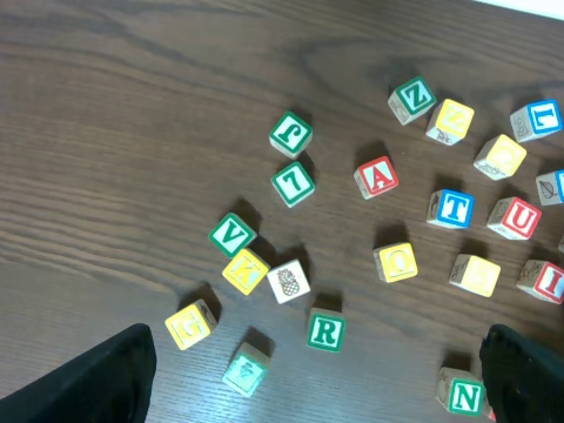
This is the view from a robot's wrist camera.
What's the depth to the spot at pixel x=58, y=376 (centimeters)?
7.2 centimeters
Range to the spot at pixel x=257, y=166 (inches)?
14.9 inches
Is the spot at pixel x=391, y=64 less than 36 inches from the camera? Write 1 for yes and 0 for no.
1
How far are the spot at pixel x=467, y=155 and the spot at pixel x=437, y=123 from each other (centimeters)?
5.6 centimeters
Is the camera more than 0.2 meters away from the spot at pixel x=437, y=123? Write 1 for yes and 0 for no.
1
